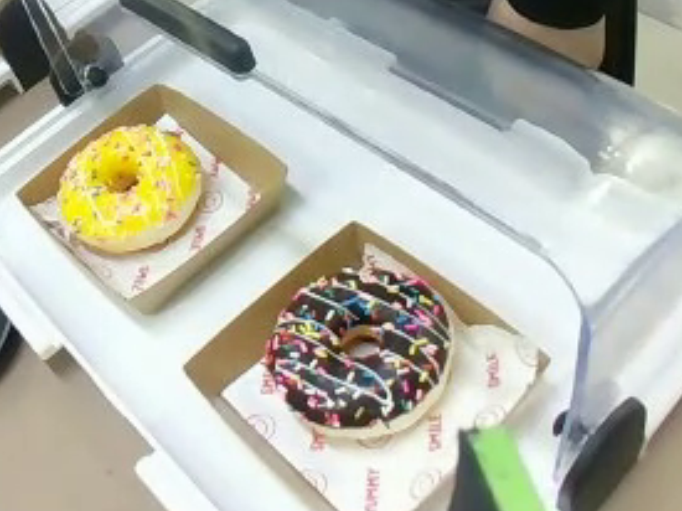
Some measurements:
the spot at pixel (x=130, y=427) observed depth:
50 centimeters
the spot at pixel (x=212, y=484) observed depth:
45 centimeters
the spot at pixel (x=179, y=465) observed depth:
45 centimeters
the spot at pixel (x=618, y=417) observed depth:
36 centimeters
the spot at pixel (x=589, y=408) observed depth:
35 centimeters
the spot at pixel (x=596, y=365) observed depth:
33 centimeters
